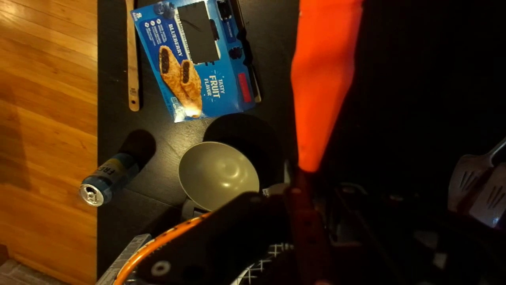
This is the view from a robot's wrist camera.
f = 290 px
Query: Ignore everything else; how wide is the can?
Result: around 6.2 centimeters
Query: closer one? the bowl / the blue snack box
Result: the blue snack box
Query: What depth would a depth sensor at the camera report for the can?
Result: around 59.6 centimeters
